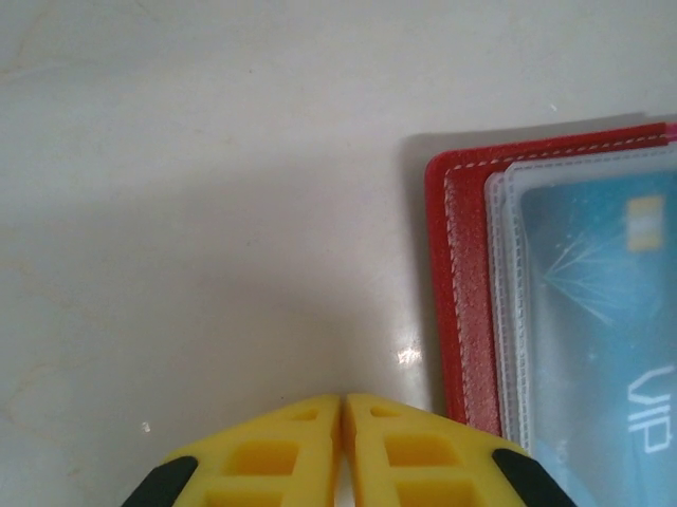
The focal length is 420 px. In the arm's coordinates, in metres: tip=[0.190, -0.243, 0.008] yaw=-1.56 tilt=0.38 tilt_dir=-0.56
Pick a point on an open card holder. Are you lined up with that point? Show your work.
Open card holder: at (465, 306)
Spot straight below the gripper: (345, 407)
Offset right in the picture ≈ 0.022 m
Offset up in the picture ≈ 0.024 m
Picture right, in the arm's axes = (cos(yaw), sin(yaw)) = (cos(-1.56), sin(-1.56)) = (0.011, -1.000)
Picture up, in the arm's axes = (-sin(yaw), cos(yaw)) = (1.000, 0.011)
Move = offset right × picture right + offset up × picture up = 0.022 × (0.011, -1.000) + 0.024 × (1.000, 0.011) = (0.024, -0.022) m
Target = tip + move = (0.190, -0.243) + (0.024, -0.022) = (0.214, -0.265) m
Distance to move = √(0.024² + (-0.022)²) = 0.033 m
Lined up (within 0.02 m)? 0.033 ≥ 0.02, so no
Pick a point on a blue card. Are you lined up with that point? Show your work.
Blue card: at (603, 338)
Spot straight below the gripper: (345, 407)
Offset right in the picture ≈ 0.056 m
Offset up in the picture ≈ 0.015 m
Picture right, in the arm's axes = (cos(yaw), sin(yaw)) = (cos(-1.56), sin(-1.56)) = (0.011, -1.000)
Picture up, in the arm's axes = (-sin(yaw), cos(yaw)) = (1.000, 0.011)
Move = offset right × picture right + offset up × picture up = 0.056 × (0.011, -1.000) + 0.015 × (1.000, 0.011) = (0.016, -0.056) m
Target = tip + move = (0.190, -0.243) + (0.016, -0.056) = (0.206, -0.299) m
Distance to move = √(0.016² + (-0.056)²) = 0.058 m
Lined up (within 0.02 m)? 0.058 ≥ 0.02, so no
